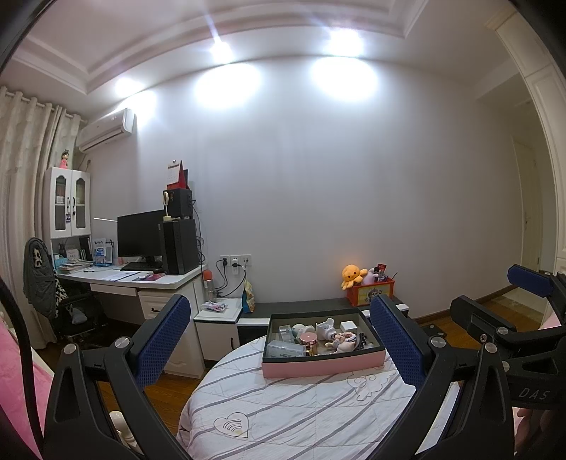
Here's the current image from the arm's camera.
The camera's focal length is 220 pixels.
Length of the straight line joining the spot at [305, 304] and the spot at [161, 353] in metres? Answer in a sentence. The segment joining the spot at [305, 304] and the spot at [161, 353] has a length of 1.55 m.
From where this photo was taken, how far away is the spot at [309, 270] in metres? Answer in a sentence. The spot at [309, 270] is at a depth of 1.59 m.
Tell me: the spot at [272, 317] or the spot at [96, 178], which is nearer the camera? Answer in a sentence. When the spot at [272, 317] and the spot at [96, 178] are compared by distance to the camera, the closer is the spot at [272, 317].
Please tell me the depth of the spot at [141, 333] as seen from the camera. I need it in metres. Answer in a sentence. The camera sees the spot at [141, 333] at a depth of 0.07 m.
